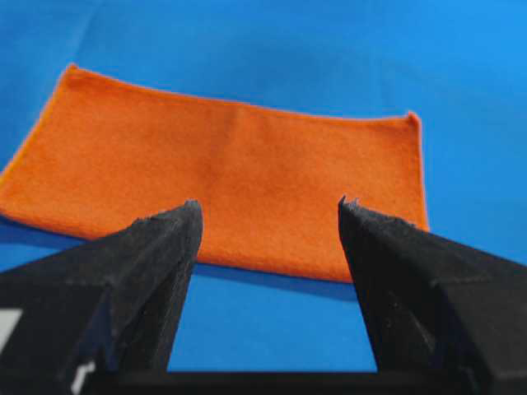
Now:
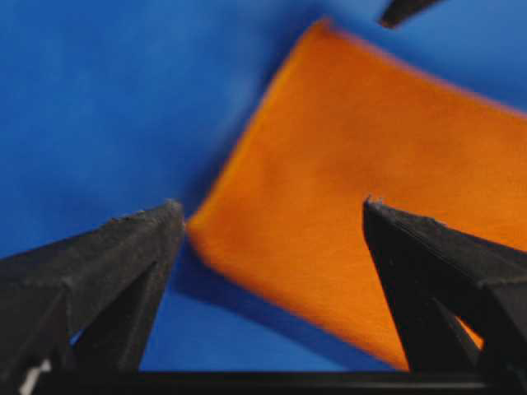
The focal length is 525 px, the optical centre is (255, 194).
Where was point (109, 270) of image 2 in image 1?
on the gripper
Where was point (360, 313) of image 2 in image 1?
[115, 221]
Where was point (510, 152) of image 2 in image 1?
[207, 119]
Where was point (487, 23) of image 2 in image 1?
[197, 53]
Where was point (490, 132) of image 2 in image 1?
[194, 110]
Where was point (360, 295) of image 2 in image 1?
[115, 212]
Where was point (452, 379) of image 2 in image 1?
on the gripper
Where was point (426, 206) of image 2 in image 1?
[155, 157]
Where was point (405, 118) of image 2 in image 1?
[141, 114]
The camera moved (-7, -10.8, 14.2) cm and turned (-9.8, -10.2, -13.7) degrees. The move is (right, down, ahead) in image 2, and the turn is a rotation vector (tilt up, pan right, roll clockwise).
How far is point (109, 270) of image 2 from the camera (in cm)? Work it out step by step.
Same point in image 1: it moves with the camera, so can't triangulate
Depth ≈ 9.5 cm
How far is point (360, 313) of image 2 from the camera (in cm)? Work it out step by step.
Same point in image 1: (115, 221)
Lens distortion: small
Without the rotation = (115, 221) rotated by (9.8, 10.2, 13.7) degrees = (218, 110)
Shift in y = 110 - 313 = -203 px
Pixels from centre = 110 - 194 = -84 px
Depth = (focal length × move down - pixels from centre × move ahead) / shift = (525 × (-10.8) - (-84) × 14.2) / (-203) = (-5670 - (-1192.8)) / (-203) = -4477.2 / (-203) = 22.1 cm
